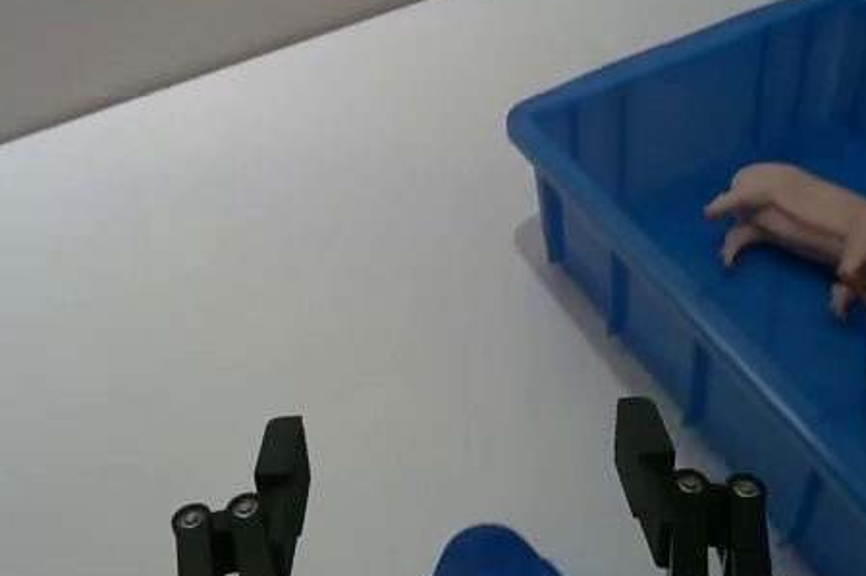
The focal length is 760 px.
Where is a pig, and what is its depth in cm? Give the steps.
Position in the image: (784, 207)
Opposite edges: (831, 309), (861, 197)
Span in the image = √((861 - 831)² + (309 - 197)²) = 116 px
True span ≈ 4.3 cm
Depth = focal length · true span / span in the image = 760 · 4.3 / 116 = 28.2 cm
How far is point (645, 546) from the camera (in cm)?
23.9
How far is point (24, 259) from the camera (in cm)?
36.7
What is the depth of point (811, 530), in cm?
21.0
